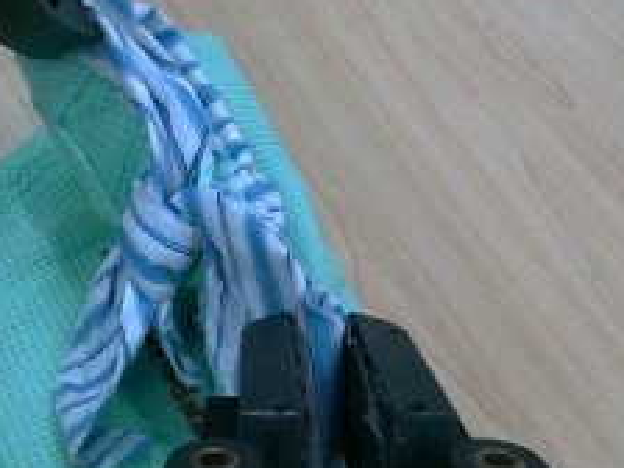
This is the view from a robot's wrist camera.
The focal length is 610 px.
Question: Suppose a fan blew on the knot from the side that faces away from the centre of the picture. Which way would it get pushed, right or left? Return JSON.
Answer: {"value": "right"}

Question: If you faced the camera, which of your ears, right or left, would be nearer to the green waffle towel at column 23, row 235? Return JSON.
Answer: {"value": "right"}

